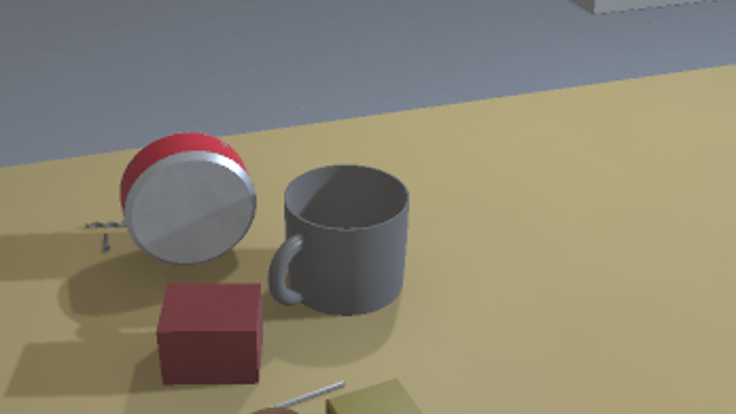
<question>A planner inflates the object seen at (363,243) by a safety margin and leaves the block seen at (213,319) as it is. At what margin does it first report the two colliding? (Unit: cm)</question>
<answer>0.5 centimeters</answer>
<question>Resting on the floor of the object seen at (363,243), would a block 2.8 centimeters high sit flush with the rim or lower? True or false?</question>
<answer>True</answer>
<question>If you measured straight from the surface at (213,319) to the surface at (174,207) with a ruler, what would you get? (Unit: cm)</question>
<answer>10.6 centimeters</answer>
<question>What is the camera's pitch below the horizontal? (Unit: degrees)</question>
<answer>32°</answer>
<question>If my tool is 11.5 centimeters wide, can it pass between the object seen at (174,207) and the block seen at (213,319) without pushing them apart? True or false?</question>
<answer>False</answer>
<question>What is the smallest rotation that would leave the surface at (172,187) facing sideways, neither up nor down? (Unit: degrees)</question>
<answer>0°</answer>
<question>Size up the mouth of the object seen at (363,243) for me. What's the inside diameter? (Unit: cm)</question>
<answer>7.5 centimeters</answer>
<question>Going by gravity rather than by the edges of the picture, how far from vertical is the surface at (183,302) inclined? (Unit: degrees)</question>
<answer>90°</answer>
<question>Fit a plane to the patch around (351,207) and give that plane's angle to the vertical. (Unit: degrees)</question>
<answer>1°</answer>
